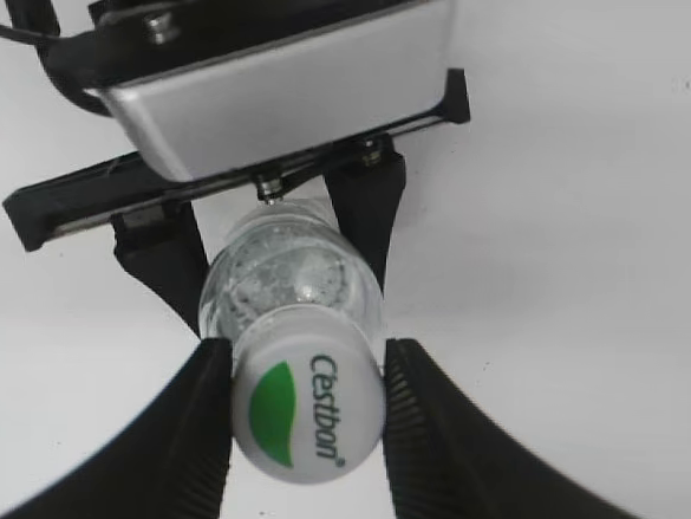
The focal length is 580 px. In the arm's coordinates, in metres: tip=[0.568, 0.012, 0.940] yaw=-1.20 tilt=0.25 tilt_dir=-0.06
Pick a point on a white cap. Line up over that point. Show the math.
White cap: at (307, 408)
Spot straight below the gripper: (310, 383)
Offset right in the image ≈ -0.002 m
Offset up in the image ≈ 0.000 m
Image right, in the arm's axes = (cos(yaw), sin(yaw)) = (cos(-1.20), sin(-1.20)) = (0.362, -0.932)
Image up, in the arm's axes = (-sin(yaw), cos(yaw)) = (0.932, 0.362)
Move = offset right * image right + offset up * image up = -0.002 * (0.362, -0.932) + 0.000 * (0.932, 0.362) = (-0.001, 0.002) m
Goal = tip + move = (0.568, 0.012) + (-0.001, 0.002) = (0.567, 0.014) m
Distance to move = sqrt((-0.001)^2 + 0.002^2) = 0.002 m
Lined up before the move (within 0.02 m)? 0.002 < 0.02, so yes
